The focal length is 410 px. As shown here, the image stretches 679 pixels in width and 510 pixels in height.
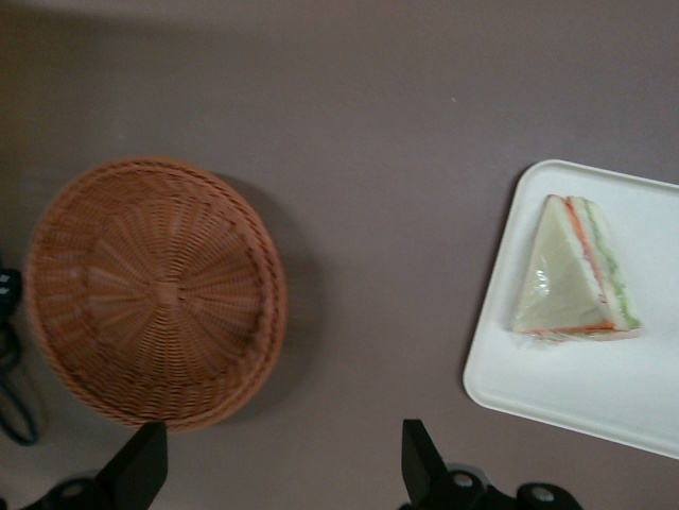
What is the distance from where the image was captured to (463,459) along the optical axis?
46.0 cm

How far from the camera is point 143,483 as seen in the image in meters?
0.12

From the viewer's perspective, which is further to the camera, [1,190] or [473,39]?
[1,190]

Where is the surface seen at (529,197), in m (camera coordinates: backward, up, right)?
(-0.418, 0.064, 0.191)

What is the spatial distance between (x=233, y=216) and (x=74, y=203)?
173 millimetres

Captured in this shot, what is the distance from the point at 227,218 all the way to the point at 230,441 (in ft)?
0.88

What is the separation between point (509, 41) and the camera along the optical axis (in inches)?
15.98

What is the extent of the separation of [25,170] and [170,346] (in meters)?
0.28

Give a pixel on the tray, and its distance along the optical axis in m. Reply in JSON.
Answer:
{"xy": [573, 389], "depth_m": 0.433}

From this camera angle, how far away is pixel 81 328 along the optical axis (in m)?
0.47

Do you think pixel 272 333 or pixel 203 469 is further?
pixel 203 469

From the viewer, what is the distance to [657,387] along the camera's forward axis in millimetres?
422

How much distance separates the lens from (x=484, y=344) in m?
0.44

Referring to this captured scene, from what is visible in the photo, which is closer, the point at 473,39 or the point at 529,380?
the point at 473,39

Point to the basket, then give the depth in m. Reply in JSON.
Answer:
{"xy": [155, 290], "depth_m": 0.469}

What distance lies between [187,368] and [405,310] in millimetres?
260

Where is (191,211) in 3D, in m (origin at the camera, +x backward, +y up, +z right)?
(-0.452, 0.053, -0.166)

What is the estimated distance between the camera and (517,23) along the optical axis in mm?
403

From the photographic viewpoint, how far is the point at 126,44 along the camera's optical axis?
45.7 cm
